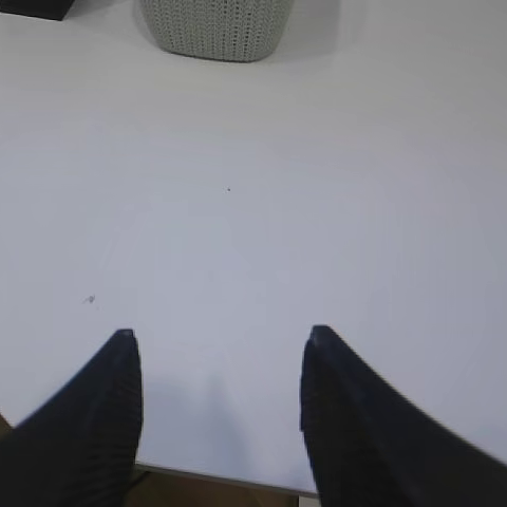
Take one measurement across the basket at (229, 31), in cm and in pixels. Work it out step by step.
Real size ≈ 12.4 cm
Edge pixels: (151, 31), (282, 31)
Size in pixels = 282 − 151 = 131 px
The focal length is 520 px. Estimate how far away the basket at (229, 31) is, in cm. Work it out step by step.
Distance from the camera = focal length × real size ÷ size in pixels = 520 × 12.4 ÷ 131 = 49.2 cm
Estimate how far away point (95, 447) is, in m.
0.081
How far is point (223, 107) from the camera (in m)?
0.470
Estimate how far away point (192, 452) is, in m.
0.303
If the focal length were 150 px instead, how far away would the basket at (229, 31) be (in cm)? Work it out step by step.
Distance from the camera = focal length × real size ÷ size in pixels = 150 × 12.4 ÷ 131 = 14.2 cm
